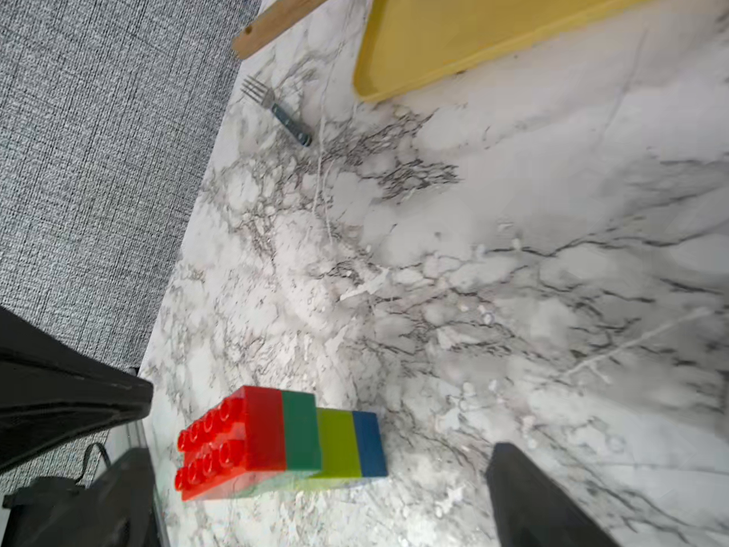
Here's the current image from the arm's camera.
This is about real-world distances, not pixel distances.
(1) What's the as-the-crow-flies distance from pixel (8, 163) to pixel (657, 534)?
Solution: 81 cm
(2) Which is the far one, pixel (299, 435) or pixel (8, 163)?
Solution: pixel (8, 163)
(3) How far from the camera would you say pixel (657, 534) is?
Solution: 14 cm
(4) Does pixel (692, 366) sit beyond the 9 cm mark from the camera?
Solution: yes
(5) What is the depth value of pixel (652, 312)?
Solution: 15 cm
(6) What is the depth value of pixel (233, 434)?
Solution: 16 cm
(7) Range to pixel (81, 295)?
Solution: 64 cm
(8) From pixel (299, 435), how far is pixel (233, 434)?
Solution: 3 cm
